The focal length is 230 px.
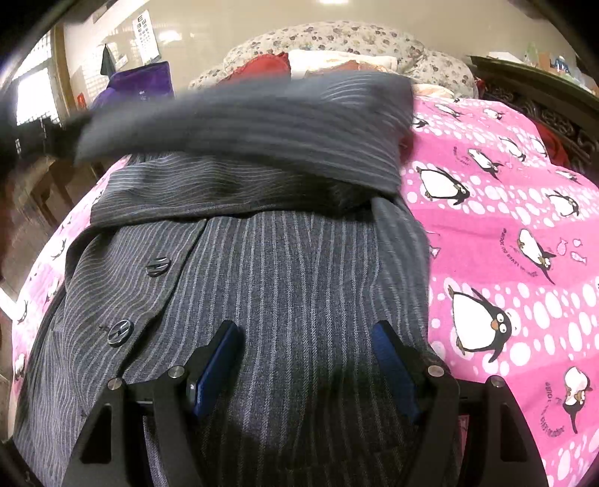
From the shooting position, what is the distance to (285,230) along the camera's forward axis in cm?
16.3

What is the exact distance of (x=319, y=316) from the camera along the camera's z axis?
12.3 cm

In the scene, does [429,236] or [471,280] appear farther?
[429,236]

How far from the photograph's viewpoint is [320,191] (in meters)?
0.171

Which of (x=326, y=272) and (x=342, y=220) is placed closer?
(x=326, y=272)

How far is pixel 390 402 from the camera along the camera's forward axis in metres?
0.088

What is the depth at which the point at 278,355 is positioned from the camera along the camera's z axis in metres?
0.109

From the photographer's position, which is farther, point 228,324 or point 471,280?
point 471,280

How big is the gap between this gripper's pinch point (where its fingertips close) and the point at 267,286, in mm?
33

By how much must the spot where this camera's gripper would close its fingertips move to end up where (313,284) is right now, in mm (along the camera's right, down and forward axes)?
(6, -26, 7)

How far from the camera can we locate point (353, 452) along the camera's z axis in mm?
74

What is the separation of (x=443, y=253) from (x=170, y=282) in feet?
0.640

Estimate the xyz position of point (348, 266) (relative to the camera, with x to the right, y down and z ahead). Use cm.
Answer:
(3.0, 0.0, 14.4)

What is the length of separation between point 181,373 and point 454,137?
0.353m

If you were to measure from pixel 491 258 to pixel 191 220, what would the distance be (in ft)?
0.837

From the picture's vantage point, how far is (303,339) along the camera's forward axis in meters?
0.115

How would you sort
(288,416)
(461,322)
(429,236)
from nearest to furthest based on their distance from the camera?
(288,416) < (461,322) < (429,236)

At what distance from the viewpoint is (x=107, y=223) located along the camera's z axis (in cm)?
18.6

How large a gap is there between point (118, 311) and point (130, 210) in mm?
126

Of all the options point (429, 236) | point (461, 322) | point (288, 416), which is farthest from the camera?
point (429, 236)

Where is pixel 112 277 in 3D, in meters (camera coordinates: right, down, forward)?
(-0.167, 0.010, 0.154)

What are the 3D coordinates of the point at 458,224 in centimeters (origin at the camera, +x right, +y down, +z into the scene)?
(12.9, -3.4, 15.7)

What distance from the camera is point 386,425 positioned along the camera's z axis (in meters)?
0.081

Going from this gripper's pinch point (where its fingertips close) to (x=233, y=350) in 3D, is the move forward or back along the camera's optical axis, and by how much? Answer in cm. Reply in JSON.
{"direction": "back", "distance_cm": 2.4}

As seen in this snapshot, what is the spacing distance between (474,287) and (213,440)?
17.7 cm

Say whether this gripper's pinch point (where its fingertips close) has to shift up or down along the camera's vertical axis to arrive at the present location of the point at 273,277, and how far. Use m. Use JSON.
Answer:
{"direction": "up", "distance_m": 0.029}

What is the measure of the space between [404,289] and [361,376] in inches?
2.27
